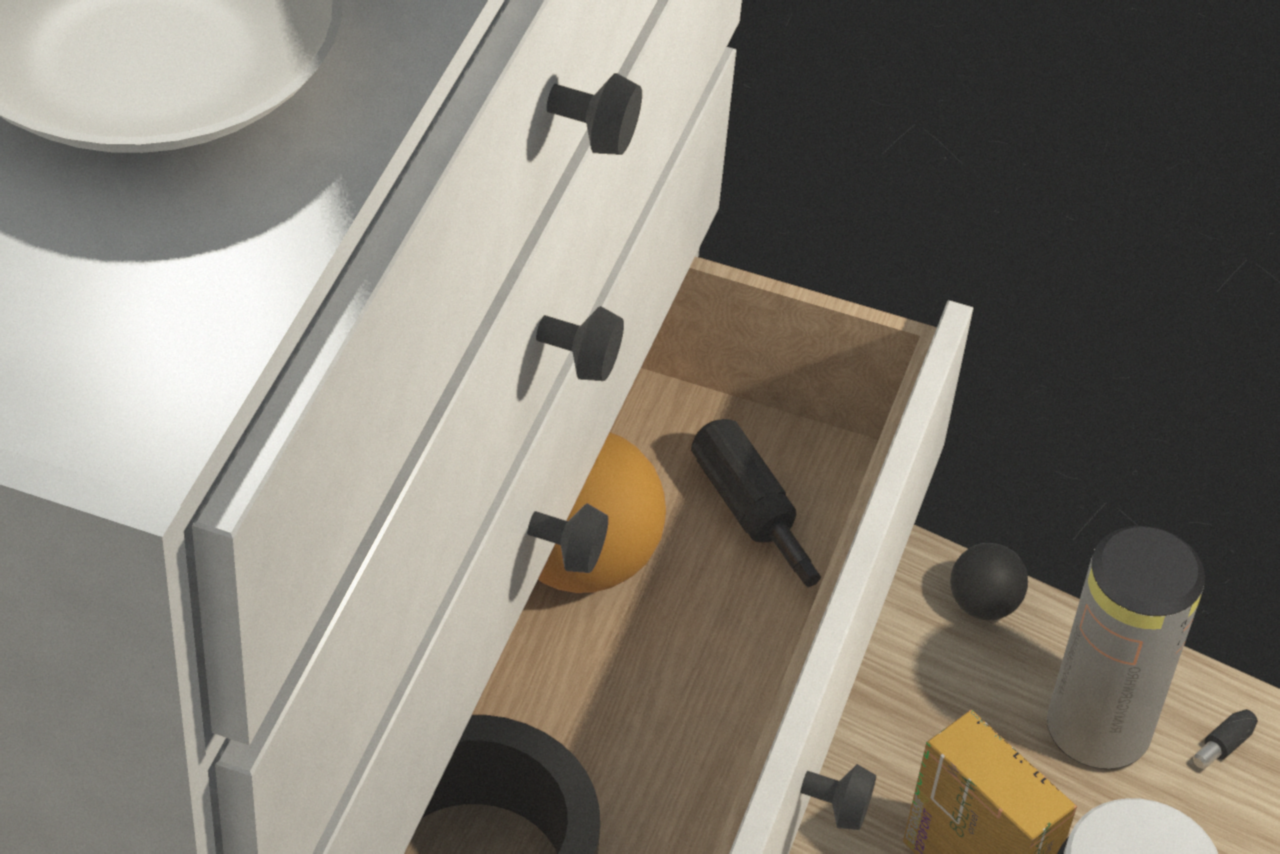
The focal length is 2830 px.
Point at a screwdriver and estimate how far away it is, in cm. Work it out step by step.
Pixel: (751, 491)
Edge pixels: (737, 520), (782, 489)
Span in pixels = sqrt((782 - 737)^2 + (520 - 489)^2) = 55 px
True span ≈ 2.6 cm
Distance from the camera = focal length * true span / span in pixels = 2830 * 2.6 / 55 = 133.8 cm
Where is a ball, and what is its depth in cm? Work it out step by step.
Pixel: (989, 581)
Edge pixels: (950, 581), (1027, 581)
Span in pixels = 1027 - 950 = 77 px
True span ≈ 3.9 cm
Distance from the camera = focal length * true span / span in pixels = 2830 * 3.9 / 77 = 143.3 cm
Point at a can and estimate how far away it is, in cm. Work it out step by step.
Pixel: (1124, 646)
Edge pixels: (1071, 629), (1176, 664)
Span in pixels = sqrt((1176 - 1071)^2 + (664 - 629)^2) = 111 px
True span ≈ 5.2 cm
Distance from the camera = focal length * true span / span in pixels = 2830 * 5.2 / 111 = 132.6 cm
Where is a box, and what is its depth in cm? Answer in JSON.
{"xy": [983, 797], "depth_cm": 128.8}
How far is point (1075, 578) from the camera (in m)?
2.516
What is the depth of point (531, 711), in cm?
125.2
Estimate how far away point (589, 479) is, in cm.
125.3
